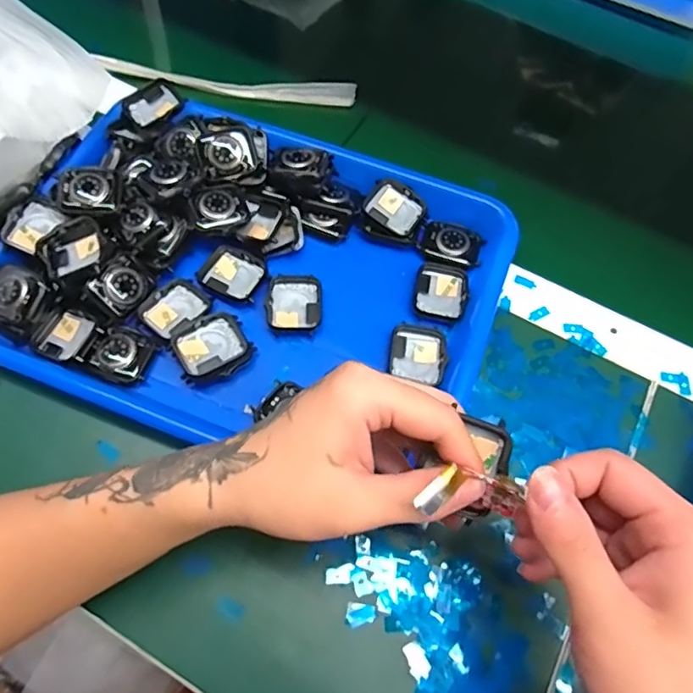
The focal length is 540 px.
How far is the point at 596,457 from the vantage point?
225 mm

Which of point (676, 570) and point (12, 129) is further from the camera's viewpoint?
point (12, 129)

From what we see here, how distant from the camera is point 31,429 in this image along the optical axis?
370 millimetres

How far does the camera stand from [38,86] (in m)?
0.38

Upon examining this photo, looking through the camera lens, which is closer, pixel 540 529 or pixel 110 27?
pixel 540 529

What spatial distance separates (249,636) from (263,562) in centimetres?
3.9

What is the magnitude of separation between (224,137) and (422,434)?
0.28m

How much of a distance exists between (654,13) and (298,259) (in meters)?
0.51

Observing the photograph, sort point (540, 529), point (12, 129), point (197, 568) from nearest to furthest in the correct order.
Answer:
point (540, 529) → point (197, 568) → point (12, 129)

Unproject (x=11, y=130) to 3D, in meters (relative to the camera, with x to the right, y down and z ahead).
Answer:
(-0.222, -0.143, 0.355)

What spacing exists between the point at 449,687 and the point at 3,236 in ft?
1.28

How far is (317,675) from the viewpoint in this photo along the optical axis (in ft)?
0.94

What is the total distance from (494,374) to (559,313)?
7.3 cm

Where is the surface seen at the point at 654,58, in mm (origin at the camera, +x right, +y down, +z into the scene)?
(384, -359, 667)

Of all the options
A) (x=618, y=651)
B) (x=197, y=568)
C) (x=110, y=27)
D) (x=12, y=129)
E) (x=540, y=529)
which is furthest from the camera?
(x=110, y=27)

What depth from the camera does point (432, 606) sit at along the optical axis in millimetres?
303

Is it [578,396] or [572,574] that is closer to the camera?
[572,574]

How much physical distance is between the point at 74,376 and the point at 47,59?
8.86 inches

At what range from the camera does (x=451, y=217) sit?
0.41 meters

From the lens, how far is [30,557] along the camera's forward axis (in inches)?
9.59

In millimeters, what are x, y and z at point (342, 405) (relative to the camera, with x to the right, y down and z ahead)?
(-2, 24, 222)

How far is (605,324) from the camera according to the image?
0.39 meters

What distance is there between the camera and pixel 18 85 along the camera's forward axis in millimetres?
371
